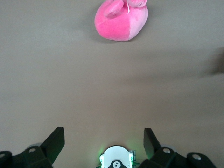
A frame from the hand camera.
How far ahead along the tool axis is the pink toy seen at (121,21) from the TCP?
247 mm

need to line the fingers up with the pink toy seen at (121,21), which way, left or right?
right

